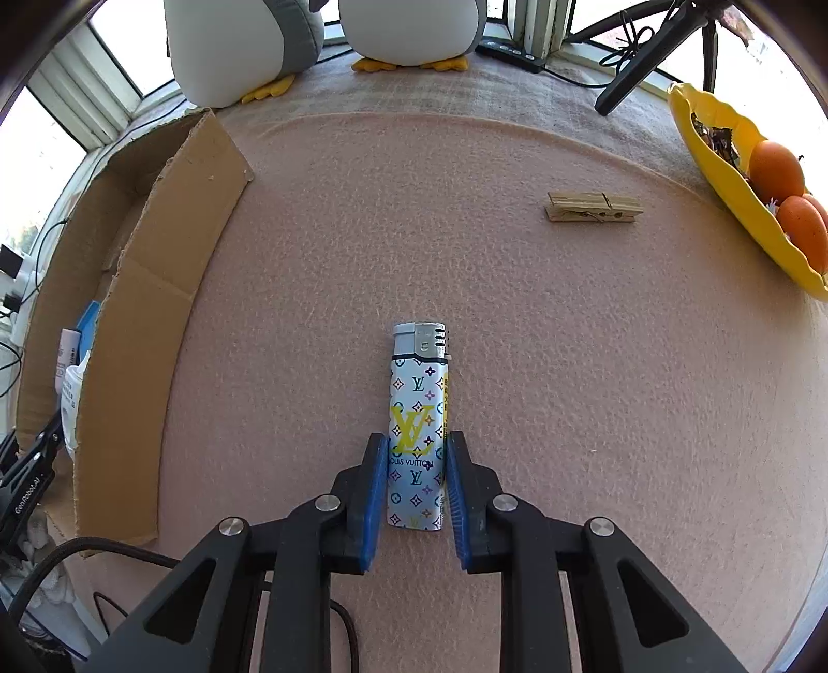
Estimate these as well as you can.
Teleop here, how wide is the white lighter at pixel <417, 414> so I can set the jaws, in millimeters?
22 mm
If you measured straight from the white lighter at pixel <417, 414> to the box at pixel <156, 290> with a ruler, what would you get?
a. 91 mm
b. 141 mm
b.
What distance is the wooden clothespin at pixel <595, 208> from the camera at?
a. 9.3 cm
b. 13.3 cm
b.
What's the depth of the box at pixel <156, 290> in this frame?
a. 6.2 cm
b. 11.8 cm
b.
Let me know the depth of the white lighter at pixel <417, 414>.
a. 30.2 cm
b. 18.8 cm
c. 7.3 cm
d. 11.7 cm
d.
